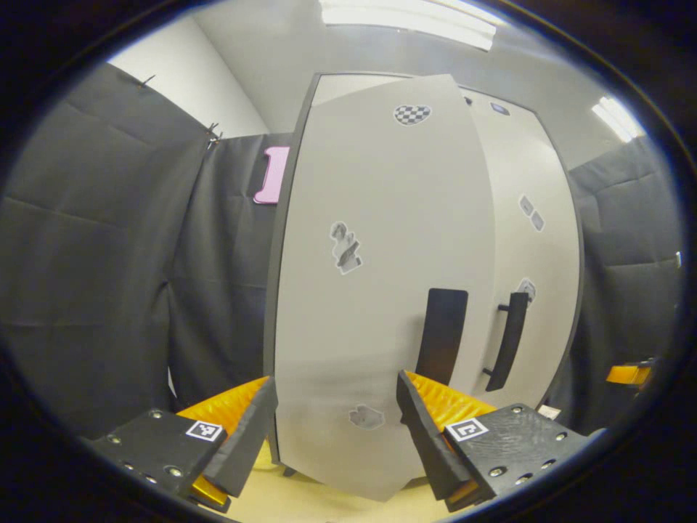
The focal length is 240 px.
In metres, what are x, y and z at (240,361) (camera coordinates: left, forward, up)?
(0.437, 0.796, -0.467)

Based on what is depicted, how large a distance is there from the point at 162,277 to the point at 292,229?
833 millimetres

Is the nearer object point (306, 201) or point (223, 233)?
point (306, 201)

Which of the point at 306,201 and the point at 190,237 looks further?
the point at 190,237

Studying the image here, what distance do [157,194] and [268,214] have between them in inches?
20.69

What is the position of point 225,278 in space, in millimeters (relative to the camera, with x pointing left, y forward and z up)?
(488, 828, -77)

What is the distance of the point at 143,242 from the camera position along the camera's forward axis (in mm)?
639

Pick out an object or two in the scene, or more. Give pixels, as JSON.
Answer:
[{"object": "black handle", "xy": [441, 334]}]

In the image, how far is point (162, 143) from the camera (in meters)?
0.643

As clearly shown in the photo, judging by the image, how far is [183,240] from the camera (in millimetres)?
830

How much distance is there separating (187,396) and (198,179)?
121.5cm

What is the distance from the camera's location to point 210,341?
784 millimetres

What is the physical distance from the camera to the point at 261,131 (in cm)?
222.9

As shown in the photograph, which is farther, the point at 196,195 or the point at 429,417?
the point at 196,195

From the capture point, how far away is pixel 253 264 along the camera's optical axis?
0.847 meters

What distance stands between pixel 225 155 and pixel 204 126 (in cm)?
30.8

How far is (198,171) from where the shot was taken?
909 millimetres

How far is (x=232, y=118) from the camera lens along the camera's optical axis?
5.267 ft
